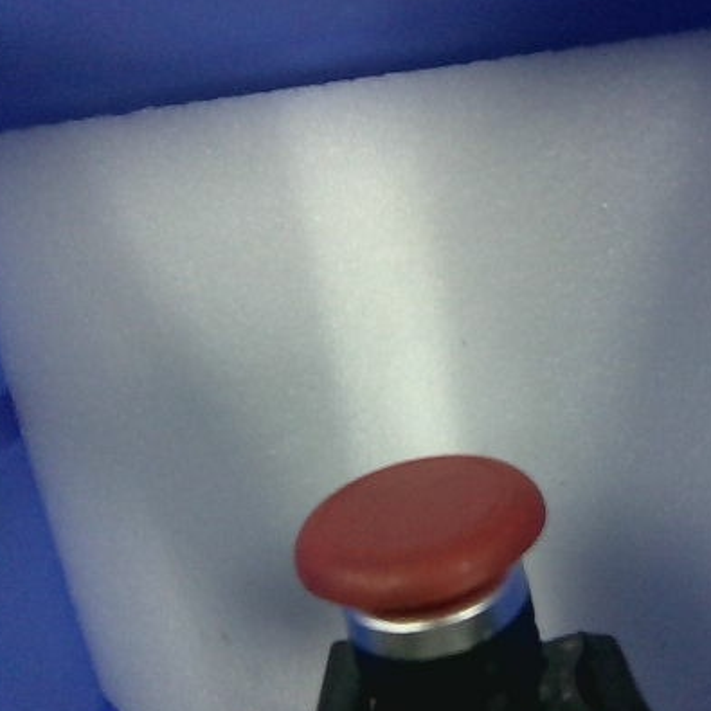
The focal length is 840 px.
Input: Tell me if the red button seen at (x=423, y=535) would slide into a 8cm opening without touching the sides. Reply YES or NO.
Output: YES
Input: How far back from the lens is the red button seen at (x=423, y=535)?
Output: 12.9cm
